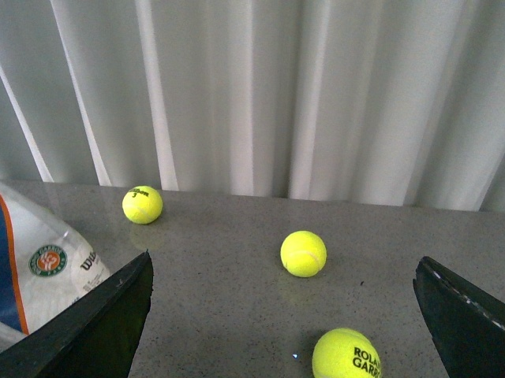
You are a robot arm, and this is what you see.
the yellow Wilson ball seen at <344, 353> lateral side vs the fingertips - right
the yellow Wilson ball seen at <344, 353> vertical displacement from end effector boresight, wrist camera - down by 8.4 inches
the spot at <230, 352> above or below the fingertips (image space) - below
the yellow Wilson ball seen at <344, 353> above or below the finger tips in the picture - below
